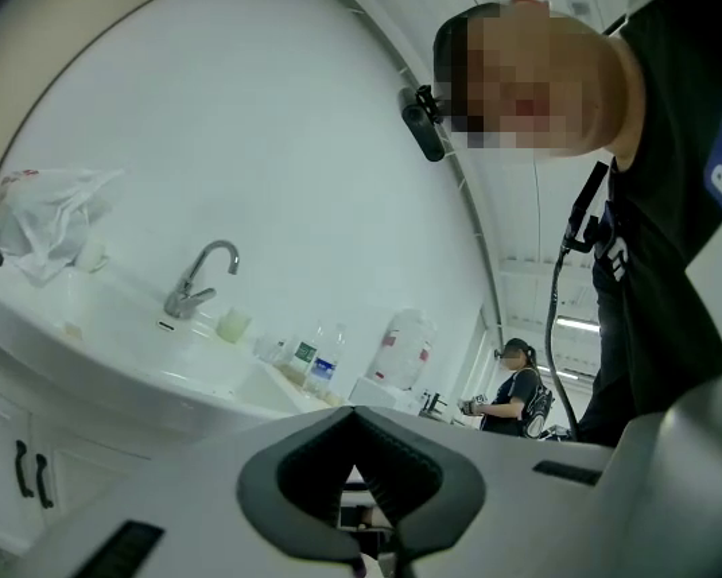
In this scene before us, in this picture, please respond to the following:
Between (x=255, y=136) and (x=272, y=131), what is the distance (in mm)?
79

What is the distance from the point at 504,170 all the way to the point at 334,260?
6.358ft

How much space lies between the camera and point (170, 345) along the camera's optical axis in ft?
1.16

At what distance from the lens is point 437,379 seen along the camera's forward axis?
1.90m

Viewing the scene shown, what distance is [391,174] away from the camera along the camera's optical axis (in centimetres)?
115.5

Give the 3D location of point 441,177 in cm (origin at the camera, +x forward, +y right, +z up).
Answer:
(160.2, 68.9, 97.2)

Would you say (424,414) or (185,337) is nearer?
(185,337)

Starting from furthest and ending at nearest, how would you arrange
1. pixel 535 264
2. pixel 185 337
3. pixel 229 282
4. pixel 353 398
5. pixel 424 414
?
pixel 535 264, pixel 424 414, pixel 353 398, pixel 229 282, pixel 185 337

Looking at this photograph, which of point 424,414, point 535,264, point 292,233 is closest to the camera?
point 292,233

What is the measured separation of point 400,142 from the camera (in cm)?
119.6

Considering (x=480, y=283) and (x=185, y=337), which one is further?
(x=480, y=283)

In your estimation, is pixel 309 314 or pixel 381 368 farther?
pixel 381 368

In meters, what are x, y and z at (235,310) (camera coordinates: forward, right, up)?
(0.583, -0.404, -0.063)

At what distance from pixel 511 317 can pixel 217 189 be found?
4736mm

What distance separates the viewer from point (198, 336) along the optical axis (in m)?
0.47

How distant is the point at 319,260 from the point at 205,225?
18.31 inches

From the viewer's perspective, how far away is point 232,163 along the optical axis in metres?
0.58

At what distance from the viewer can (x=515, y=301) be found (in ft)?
10.32

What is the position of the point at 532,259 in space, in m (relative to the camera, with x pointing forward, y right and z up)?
(2.282, 2.296, 0.445)

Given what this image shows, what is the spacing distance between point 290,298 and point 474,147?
192.7 centimetres

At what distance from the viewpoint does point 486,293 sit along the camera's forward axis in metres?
2.91

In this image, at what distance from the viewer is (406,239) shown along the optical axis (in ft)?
4.27

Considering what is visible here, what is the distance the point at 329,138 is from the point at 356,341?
102.3 cm
